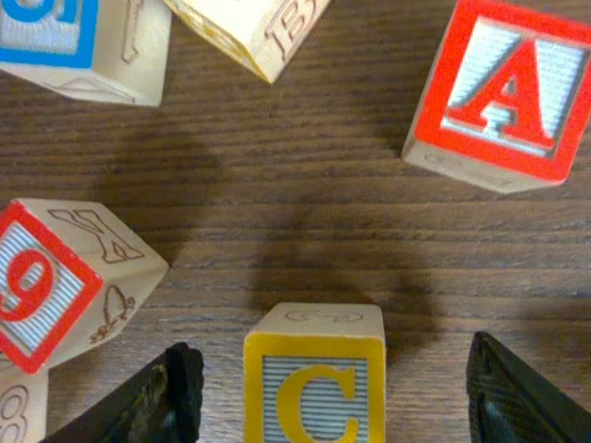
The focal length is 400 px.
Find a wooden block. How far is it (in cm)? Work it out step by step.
Location: (518, 69)
Opposite edges: (431, 69), (587, 123)
Span in the image = √((587 − 431)² + (123 − 69)²) = 165 px
Physical span ≈ 3.1 cm
Distance from the camera = focal length × physical span / span in the image = 400 × 3.1 / 165 = 7.5 cm
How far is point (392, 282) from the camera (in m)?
0.11
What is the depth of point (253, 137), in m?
0.12
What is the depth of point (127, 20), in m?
0.10
